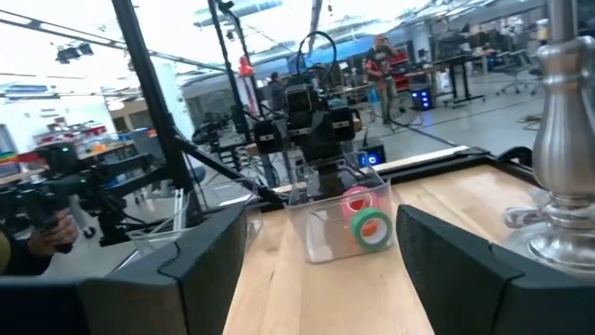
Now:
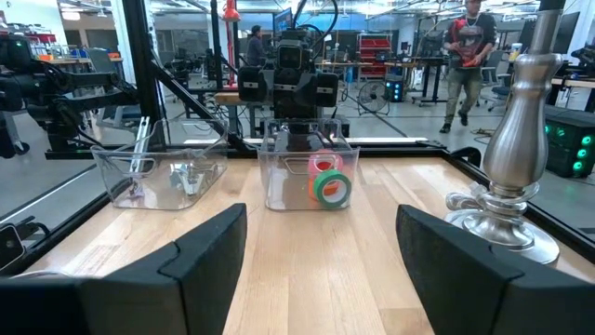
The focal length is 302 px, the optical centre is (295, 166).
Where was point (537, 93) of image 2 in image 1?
[575, 84]
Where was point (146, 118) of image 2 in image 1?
[180, 190]
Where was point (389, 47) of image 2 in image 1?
[406, 59]
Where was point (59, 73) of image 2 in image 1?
[100, 166]
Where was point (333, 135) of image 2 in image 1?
[364, 166]
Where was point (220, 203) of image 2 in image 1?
[261, 264]
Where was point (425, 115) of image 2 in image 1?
[462, 116]
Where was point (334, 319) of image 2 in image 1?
out of view
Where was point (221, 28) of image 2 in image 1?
[240, 85]
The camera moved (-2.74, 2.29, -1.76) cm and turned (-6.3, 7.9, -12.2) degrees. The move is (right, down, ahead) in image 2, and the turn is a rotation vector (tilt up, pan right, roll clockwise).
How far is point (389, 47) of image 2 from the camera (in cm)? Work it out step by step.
Same point in image 1: (406, 59)
Lens distortion: small
Corrected for the turn = (406, 59) rotated by (6.3, -7.9, 12.2) degrees = (388, 48)
Parallax in x = 388 - 389 = -1 px, too small to triangulate
Depth by eye ~ 465.6 cm
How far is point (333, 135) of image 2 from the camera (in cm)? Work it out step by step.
Same point in image 1: (364, 166)
Lens distortion: small
Corrected for the turn = (364, 166) rotated by (6.3, -7.9, 12.2) degrees = (324, 143)
Parallax in x = 324 - 333 = -9 px, too small to triangulate
Depth by eye ~ 70.7 cm
